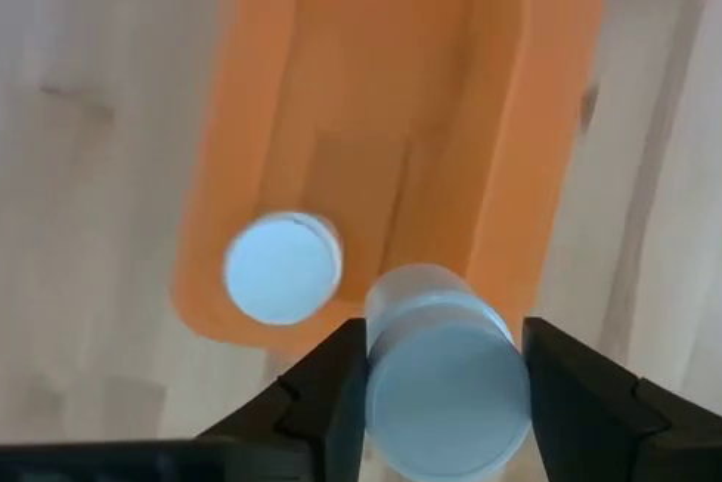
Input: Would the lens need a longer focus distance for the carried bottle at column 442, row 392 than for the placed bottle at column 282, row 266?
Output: No.
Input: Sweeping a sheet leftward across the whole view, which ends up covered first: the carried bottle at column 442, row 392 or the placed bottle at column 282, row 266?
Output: The carried bottle.
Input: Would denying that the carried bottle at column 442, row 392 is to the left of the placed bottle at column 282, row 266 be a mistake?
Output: No.
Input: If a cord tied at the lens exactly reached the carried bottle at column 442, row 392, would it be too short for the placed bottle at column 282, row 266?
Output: Yes.
